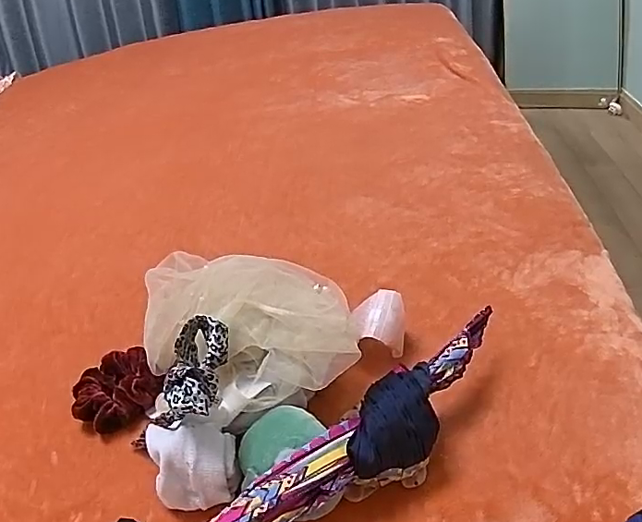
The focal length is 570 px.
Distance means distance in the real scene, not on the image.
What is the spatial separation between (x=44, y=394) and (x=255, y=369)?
231 millimetres

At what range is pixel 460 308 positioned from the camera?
1.527ft

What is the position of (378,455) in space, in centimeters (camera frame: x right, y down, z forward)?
(3.2, 10.9, 30.7)

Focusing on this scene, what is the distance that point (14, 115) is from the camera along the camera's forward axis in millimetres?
1310

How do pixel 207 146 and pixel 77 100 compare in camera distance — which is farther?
pixel 77 100

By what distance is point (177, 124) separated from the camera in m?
0.947

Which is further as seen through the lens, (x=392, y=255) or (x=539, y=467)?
(x=392, y=255)

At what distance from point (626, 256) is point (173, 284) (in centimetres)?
121.9

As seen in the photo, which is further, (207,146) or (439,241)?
(207,146)

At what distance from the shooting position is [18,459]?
0.399 metres

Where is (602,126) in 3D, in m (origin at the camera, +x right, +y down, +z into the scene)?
(1.023, -0.536, 1.899)

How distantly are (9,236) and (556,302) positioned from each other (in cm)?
70.9

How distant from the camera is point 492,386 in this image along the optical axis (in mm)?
390

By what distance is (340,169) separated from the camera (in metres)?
0.702

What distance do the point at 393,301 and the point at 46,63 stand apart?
2277 mm

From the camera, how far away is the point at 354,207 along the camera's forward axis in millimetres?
623

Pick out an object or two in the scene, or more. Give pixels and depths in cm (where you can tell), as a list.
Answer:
- crumpled clear plastic bag [248, 314]
- orange blanket [216, 147]: 82.4 cm
- leopard-print scrunchie [196, 370]: 32.4 cm
- dark red scrunchie [114, 387]: 42.9 cm
- white rolled cloth [191, 467]: 32.3 cm

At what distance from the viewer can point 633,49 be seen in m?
1.861
